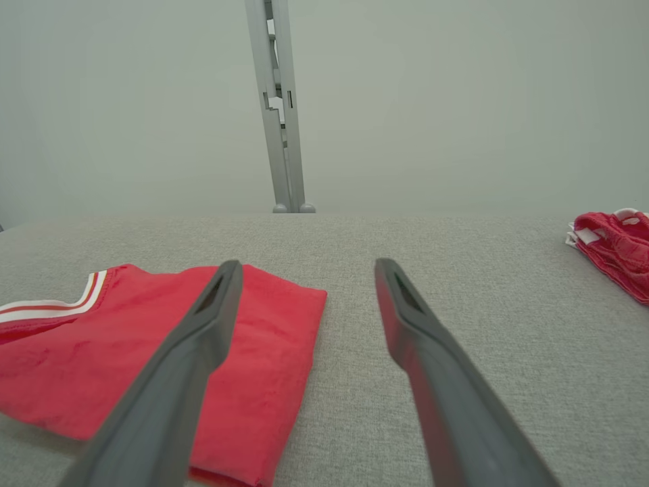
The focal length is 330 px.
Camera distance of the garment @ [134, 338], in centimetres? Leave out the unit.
21.5
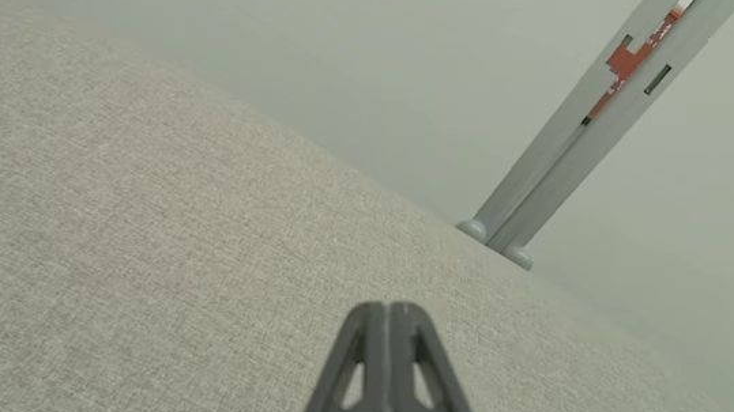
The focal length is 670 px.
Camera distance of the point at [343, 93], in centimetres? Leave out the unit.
76.6
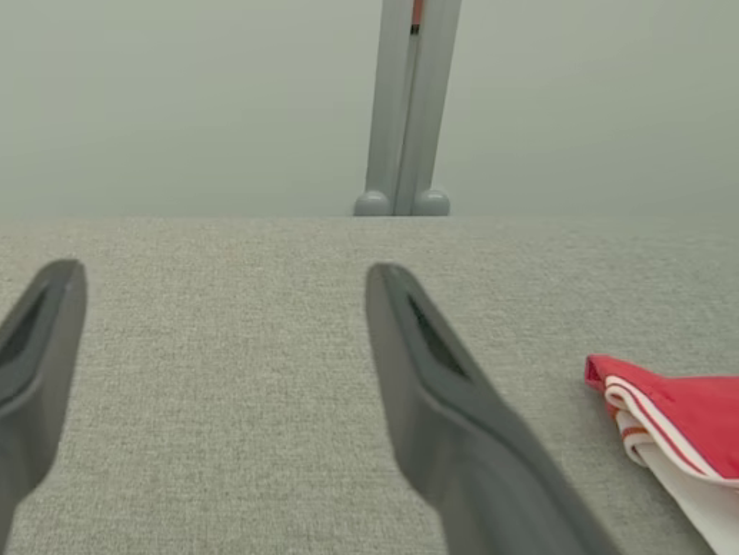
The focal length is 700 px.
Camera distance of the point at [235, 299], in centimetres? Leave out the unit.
36.1
